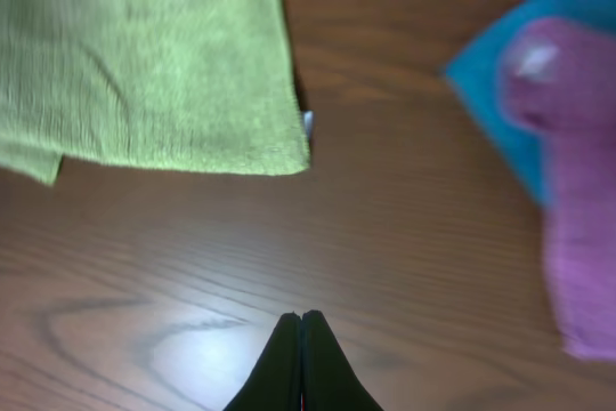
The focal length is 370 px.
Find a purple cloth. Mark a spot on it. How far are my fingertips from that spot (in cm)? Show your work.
Where the fingertips would meet: pixel (295, 340), depth: about 9.5 cm
Purple cloth: pixel (582, 79), depth: about 21.0 cm
Ahead = object depth - fingertip depth = 21.0 - 9.5 = 11.5 cm
Right of the fingertips: about 16.4 cm
Down from the fingertips: about -10.6 cm
Straight-line distance = sqrt(ahead^2 + right^2 + down^2) = sqrt(11.5^2 + 16.4^2 + (-10.6)^2) = 22.7 cm
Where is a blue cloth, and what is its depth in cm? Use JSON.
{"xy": [473, 73], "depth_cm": 24.7}
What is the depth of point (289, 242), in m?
0.27
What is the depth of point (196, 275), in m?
0.28
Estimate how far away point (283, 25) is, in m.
0.28
